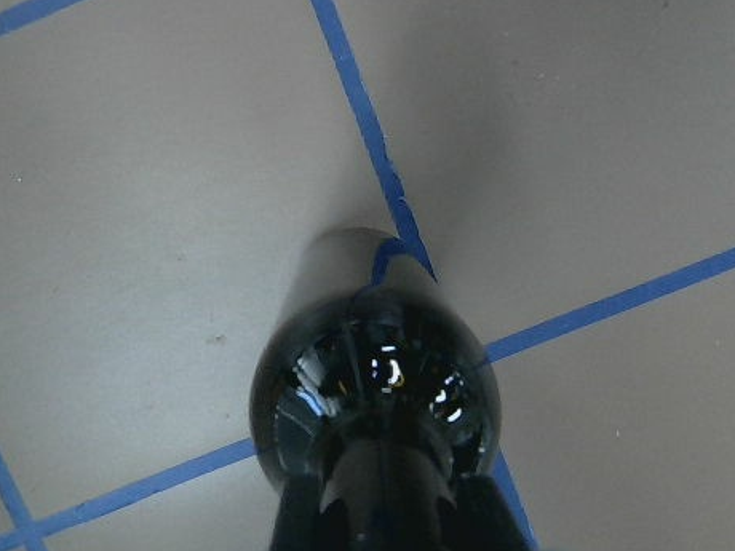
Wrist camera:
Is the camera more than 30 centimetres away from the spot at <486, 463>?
no
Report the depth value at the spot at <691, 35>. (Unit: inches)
roughly 14.0 inches
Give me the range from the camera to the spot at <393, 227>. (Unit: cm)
roughly 36.4 centimetres
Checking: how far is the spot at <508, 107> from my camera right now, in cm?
roughly 35.7 centimetres
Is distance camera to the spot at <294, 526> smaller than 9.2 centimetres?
no
